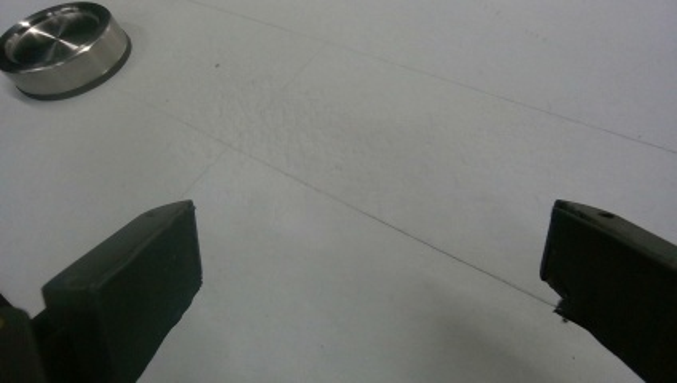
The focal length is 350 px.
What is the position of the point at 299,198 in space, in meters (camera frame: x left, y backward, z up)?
(0.017, -0.160, -0.003)

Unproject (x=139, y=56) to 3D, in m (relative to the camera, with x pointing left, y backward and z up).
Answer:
(0.129, -0.225, 0.089)

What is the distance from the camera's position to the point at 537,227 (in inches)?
5.63

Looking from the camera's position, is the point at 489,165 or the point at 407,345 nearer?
the point at 407,345

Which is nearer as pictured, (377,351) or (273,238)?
(377,351)

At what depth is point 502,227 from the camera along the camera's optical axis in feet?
0.473

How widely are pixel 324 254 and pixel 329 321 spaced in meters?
0.027

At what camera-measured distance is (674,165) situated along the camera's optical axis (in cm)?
15.3

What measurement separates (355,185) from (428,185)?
0.033m

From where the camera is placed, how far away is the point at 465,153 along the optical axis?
0.165 m

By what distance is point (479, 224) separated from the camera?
0.146 m

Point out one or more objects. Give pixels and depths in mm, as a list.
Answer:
- lid (64, 48): 208 mm

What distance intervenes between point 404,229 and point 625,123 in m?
0.123

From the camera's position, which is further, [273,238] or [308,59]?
[308,59]

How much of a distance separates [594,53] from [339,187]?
0.544 ft

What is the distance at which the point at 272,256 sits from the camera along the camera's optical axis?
5.77 inches

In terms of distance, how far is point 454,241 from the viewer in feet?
0.469

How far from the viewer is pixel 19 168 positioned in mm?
184
